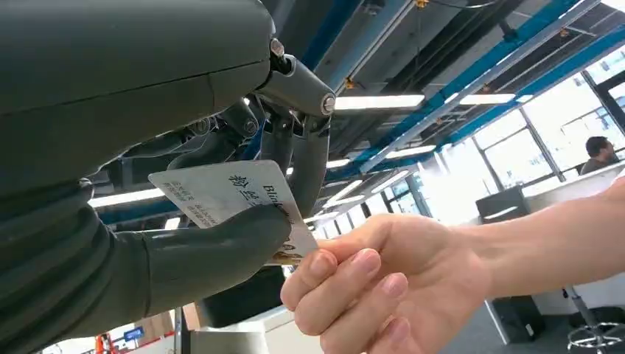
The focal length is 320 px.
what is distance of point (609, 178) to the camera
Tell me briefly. The image puts point (609, 178) at a depth of 1.8 m.
